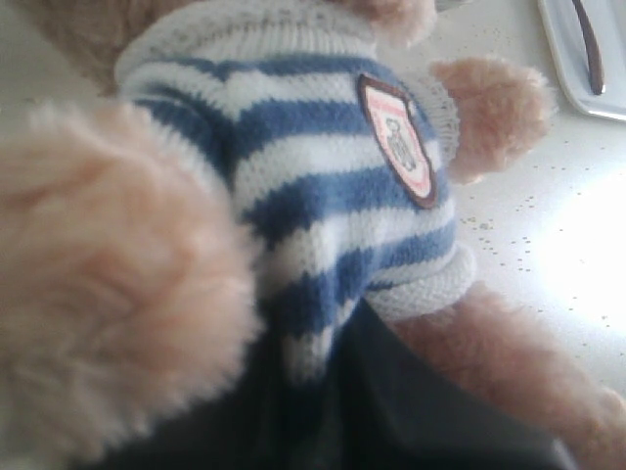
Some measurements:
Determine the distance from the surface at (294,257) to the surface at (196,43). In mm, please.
about 50 mm
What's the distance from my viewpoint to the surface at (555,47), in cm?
about 41.6 cm
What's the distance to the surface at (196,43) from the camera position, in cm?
about 9.9 cm
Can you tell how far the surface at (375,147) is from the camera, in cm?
about 10.0 cm
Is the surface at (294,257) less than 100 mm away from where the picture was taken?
yes
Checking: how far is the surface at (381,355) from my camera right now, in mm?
about 79 mm
